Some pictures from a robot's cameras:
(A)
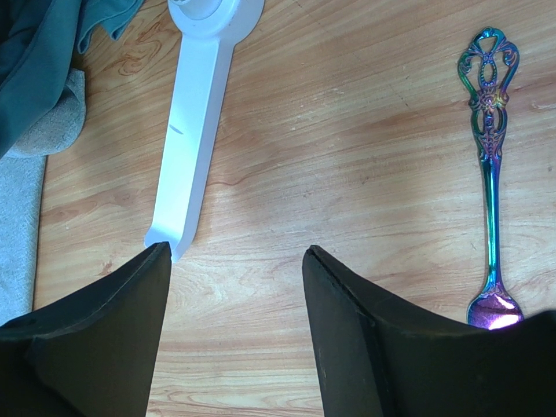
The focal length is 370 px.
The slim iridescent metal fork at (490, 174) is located 147 millimetres from the end effector's fingertips.
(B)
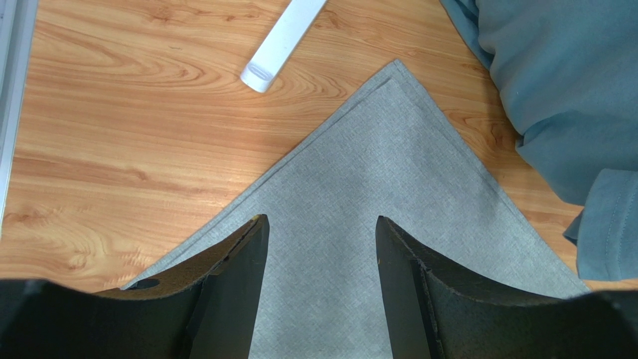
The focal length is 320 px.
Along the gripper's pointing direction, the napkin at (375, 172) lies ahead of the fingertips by 169 millimetres.
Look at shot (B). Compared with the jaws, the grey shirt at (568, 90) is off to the right.
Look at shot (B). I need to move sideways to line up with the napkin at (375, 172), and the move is 59 millimetres right.
